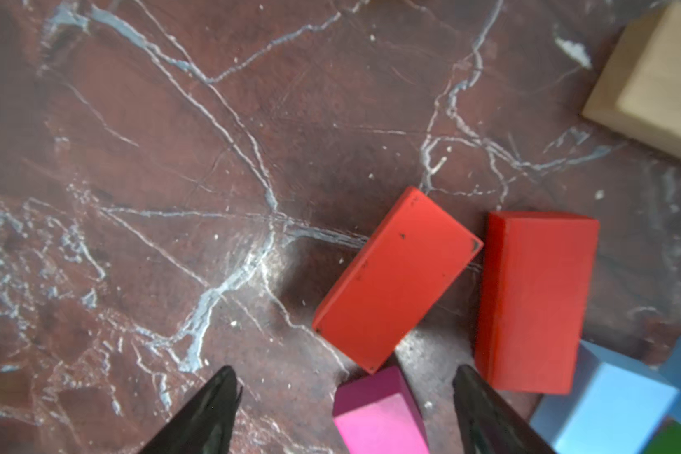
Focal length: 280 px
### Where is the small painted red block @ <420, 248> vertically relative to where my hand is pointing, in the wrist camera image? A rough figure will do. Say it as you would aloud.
up: four centimetres

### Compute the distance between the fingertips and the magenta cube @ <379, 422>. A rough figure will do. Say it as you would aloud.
three centimetres

